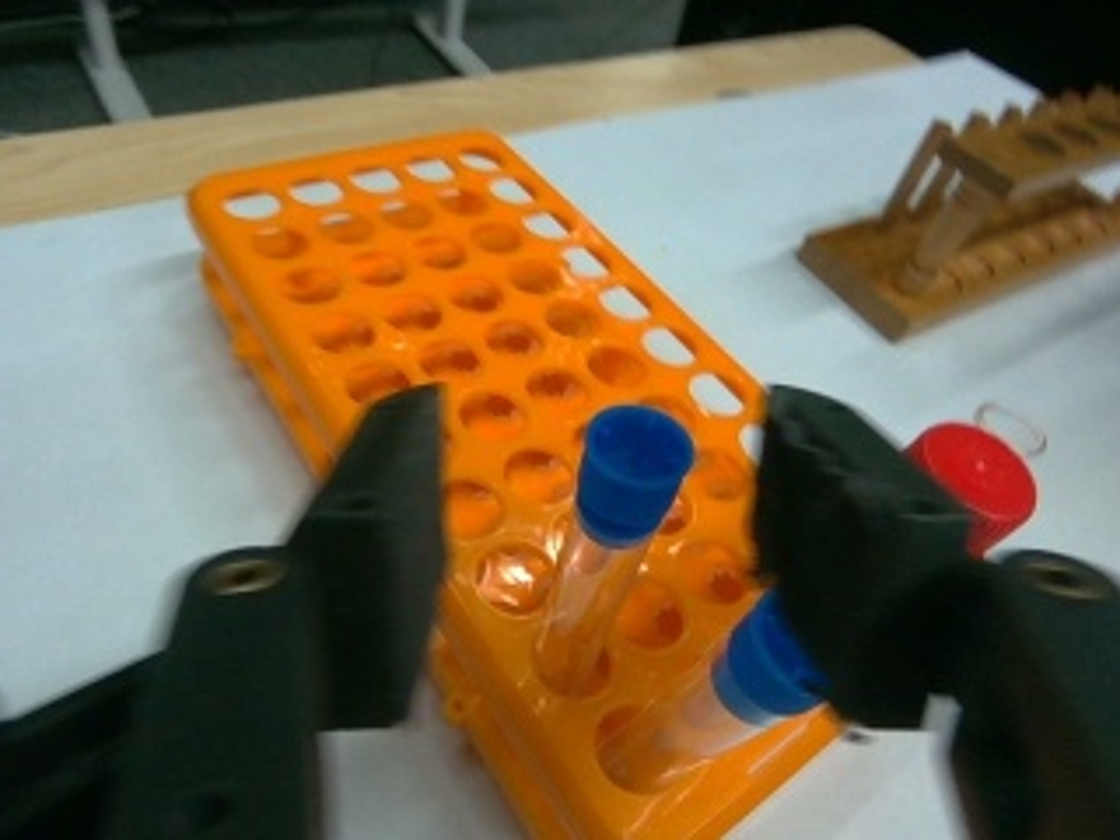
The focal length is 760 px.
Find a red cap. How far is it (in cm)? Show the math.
Position in the image: (957, 449)
Edge pixels: (946, 426), (1011, 529)
Apparent size = √((1011 - 946)² + (529 - 426)²) = 122 px
Actual size ≈ 1.9 cm
Depth = focal length · actual size / apparent size = 760 · 1.9 / 122 = 11.8 cm
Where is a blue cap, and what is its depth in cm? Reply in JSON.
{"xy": [638, 442], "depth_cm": 10.9}
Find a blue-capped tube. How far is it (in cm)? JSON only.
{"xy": [757, 684], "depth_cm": 9.2}
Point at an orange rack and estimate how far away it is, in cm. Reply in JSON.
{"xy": [404, 267], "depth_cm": 24.4}
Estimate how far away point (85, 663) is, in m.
0.19
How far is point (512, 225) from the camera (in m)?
0.27
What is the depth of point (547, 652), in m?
0.16
